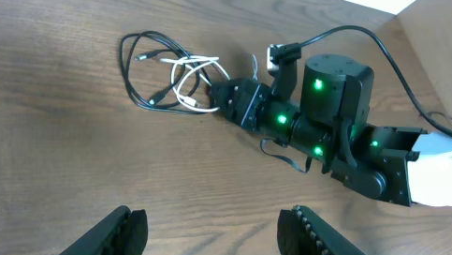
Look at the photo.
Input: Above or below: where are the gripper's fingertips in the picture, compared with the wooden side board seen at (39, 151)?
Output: Below
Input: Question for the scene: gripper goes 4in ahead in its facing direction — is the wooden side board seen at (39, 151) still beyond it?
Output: Yes
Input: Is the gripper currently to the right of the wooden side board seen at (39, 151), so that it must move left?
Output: Yes
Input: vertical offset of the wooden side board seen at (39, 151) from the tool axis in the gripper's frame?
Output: 4.7in down
